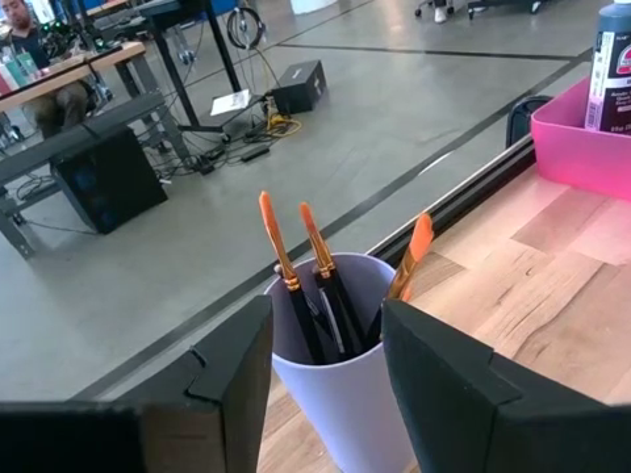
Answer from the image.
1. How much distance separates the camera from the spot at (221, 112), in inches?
That's 123.3 in.
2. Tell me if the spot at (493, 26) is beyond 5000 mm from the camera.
nope
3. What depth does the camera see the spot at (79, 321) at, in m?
I'd estimate 1.837 m.
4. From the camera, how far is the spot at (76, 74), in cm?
Somewhere near 224.9 cm.
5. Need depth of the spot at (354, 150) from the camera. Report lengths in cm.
It's roughly 245.8 cm from the lens.
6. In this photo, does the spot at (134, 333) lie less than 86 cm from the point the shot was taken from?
nope
